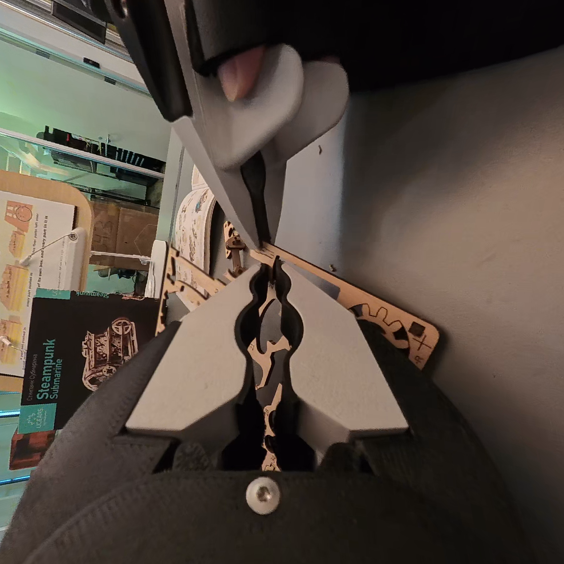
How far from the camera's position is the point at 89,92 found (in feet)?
11.593

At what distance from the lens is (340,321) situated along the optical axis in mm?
95

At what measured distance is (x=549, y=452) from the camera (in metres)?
0.075

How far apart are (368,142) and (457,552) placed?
146mm

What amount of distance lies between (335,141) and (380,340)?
120 millimetres

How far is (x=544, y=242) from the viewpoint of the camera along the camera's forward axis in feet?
0.271

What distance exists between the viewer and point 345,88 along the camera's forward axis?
118mm

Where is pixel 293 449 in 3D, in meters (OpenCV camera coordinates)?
(0.005, 0.081, 0.138)

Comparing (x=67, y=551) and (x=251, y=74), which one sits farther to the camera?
(x=251, y=74)

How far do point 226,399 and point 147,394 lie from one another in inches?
0.78

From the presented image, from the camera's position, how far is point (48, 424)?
1.289 feet

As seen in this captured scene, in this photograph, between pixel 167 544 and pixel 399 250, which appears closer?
pixel 167 544

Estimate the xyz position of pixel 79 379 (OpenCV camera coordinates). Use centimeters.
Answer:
(-29.4, 14.2, 40.8)

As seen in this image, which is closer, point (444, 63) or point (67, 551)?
point (67, 551)

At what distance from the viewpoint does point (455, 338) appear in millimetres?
98

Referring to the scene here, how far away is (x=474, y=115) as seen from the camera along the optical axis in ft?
0.338

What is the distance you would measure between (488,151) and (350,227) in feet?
0.197
